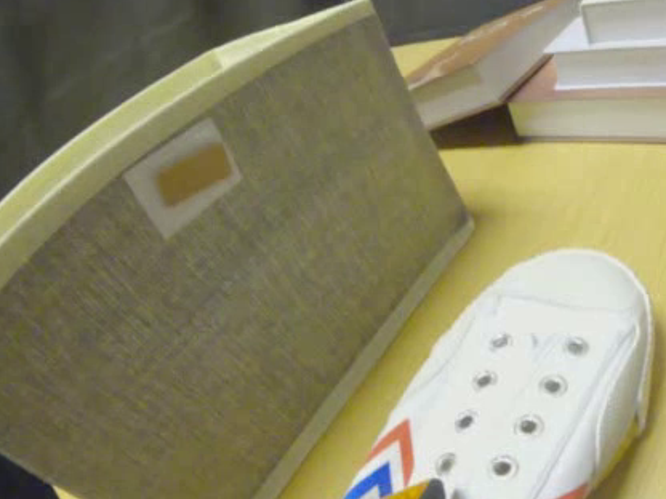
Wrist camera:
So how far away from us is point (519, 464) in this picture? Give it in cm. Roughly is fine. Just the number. 15
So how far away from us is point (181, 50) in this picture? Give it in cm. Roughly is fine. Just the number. 92
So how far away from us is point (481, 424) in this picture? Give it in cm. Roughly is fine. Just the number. 17
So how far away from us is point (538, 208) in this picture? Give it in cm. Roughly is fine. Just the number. 32
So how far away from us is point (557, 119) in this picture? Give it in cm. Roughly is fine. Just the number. 35
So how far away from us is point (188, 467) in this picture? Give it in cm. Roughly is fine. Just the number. 22
